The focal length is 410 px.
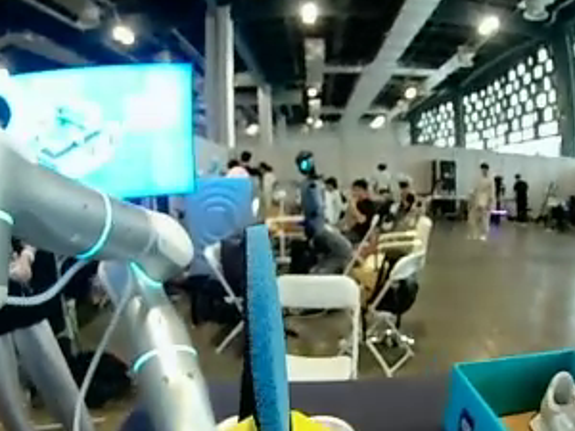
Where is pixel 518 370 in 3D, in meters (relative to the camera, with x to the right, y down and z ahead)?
(0.457, 0.290, 0.654)

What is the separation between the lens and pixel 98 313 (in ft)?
12.297

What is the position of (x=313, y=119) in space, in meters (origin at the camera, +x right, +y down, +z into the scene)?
(0.485, -1.809, 7.437)

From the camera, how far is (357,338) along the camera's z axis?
1.823 metres

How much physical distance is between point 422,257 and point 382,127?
552.9cm

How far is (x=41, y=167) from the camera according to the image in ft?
1.274

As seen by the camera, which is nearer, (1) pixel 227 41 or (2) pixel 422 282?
(2) pixel 422 282

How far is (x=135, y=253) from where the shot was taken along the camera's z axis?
23.28 inches

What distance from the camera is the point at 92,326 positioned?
3360 millimetres

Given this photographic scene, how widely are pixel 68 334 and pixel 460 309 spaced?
3.554 meters

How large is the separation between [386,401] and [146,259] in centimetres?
58.0

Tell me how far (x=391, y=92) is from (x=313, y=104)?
159.3 cm

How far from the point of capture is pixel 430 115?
25.221 feet

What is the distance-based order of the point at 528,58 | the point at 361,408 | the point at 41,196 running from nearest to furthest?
the point at 41,196 → the point at 361,408 → the point at 528,58

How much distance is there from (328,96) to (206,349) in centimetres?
593.6

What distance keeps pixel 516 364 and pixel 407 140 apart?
24.282 ft

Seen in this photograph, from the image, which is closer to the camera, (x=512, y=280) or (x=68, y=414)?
(x=68, y=414)

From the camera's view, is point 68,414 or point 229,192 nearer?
point 68,414

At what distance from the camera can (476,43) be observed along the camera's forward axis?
6.612m

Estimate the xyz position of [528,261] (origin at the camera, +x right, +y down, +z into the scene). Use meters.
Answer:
(3.607, 0.588, 5.253)

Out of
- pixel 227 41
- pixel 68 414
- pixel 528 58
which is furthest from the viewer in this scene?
pixel 528 58

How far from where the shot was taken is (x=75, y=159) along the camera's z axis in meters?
1.678

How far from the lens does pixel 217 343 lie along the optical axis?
3.014m
